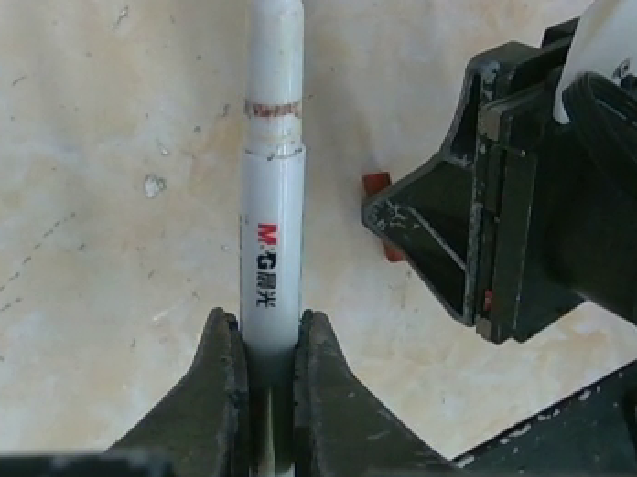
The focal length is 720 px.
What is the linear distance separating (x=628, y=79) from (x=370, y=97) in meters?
0.13

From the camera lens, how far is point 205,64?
0.28 m

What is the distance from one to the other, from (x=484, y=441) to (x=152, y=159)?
219 millimetres

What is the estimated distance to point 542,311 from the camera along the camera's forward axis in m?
0.24

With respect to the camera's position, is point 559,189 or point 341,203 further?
point 341,203

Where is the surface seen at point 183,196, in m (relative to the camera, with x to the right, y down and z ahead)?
(-0.053, -0.016, 0.279)

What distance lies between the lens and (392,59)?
0.33 m

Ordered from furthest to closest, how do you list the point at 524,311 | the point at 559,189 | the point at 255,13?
the point at 524,311, the point at 559,189, the point at 255,13

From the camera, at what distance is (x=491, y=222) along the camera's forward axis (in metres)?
0.23

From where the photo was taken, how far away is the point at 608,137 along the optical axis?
0.649 ft

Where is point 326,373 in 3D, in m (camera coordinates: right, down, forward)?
(0.001, 0.020, 0.108)

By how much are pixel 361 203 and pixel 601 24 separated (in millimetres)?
149

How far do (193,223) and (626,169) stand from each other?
0.16 meters

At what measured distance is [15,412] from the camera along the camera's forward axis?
0.809 ft

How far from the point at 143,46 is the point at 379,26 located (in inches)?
4.46

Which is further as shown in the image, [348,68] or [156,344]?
[348,68]

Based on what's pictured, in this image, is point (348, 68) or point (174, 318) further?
point (348, 68)

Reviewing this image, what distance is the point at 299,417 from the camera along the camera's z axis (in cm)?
9.2

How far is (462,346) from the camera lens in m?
0.36

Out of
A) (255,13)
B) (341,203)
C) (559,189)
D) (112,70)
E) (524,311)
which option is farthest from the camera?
(341,203)

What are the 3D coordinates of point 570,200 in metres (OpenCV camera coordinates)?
(0.075, -0.011, 0.217)

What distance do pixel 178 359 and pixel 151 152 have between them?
81 mm

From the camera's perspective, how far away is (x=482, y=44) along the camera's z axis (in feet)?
1.18
